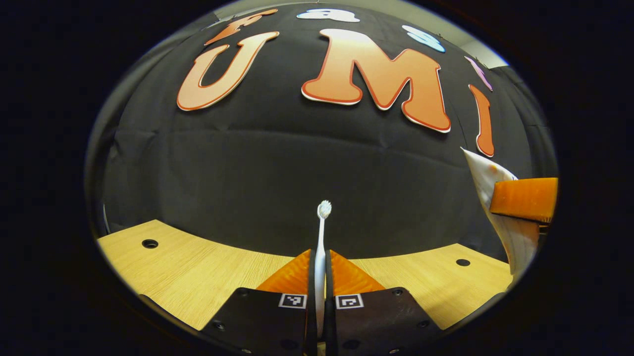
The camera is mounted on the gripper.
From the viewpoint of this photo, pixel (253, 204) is 0.307 m away.
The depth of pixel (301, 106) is 0.272 m.
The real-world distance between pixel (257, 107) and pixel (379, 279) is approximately 0.472 m.
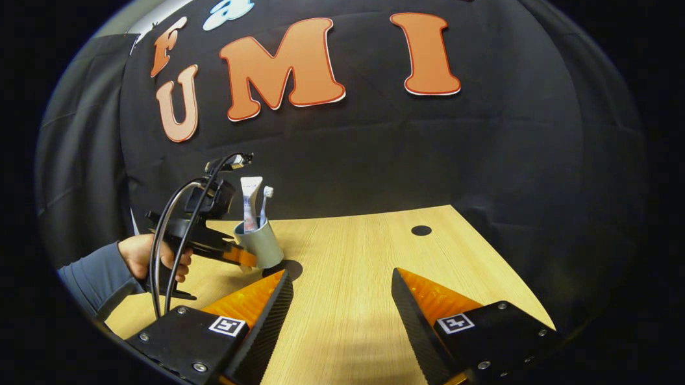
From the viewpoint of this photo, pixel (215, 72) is 0.457 m away.
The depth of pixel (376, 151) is 0.548 m.
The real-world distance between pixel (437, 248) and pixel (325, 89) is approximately 0.518 m.
